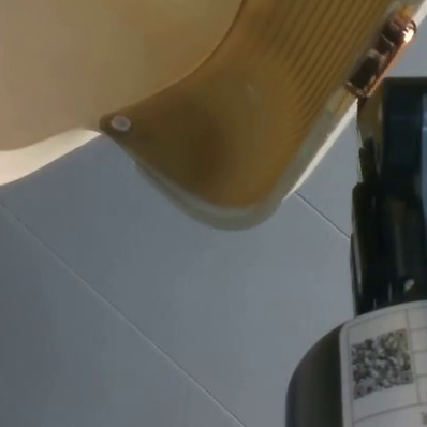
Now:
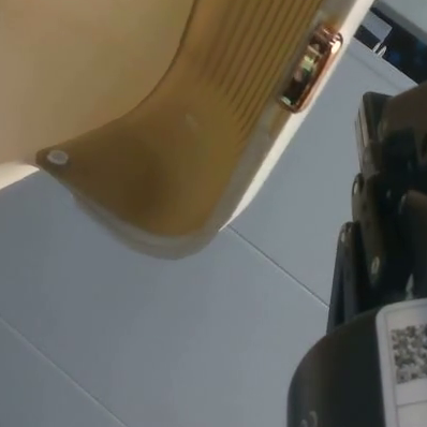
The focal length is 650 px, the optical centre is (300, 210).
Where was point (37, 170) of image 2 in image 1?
[99, 134]
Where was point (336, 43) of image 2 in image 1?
[409, 31]
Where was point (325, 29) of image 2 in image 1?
[399, 17]
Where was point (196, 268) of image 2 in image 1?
hidden
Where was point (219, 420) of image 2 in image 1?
[258, 358]
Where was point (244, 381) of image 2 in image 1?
[283, 323]
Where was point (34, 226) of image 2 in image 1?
[83, 167]
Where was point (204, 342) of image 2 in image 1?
[245, 285]
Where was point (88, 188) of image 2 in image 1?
[150, 155]
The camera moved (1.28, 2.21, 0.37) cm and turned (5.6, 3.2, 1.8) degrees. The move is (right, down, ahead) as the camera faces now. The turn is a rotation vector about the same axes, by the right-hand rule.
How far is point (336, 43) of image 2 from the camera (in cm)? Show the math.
Match in image 1: (409, 31)
Lens distortion: small
Without the rotation = (409, 31) rotated by (-5.6, -3.2, -1.8) degrees = (365, 96)
Shift in y = 96 - 43 = 53 px
Pixels from centre = 96 - 210 = -114 px
Depth = (focal length * move down - pixels from centre * move ahead) / shift = (650 * 2.21 - (-114) * 0.37) / 53 = (1436.5 - (-42.18)) / 53 = 1478.68 / 53 = 27.9 cm
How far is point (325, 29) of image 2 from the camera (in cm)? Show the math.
Match in image 1: (399, 17)
Lens distortion: small
Without the rotation = (399, 17) rotated by (-5.6, -3.2, -1.8) degrees = (355, 83)
Shift in y = 83 - 29 = 54 px
Pixels from centre = 83 - 210 = -127 px
Depth = (focal length * move down - pixels from centre * move ahead) / shift = (650 * 2.21 - (-127) * 0.37) / 54 = (1436.5 - (-46.99)) / 54 = 1483.49 / 54 = 27.5 cm
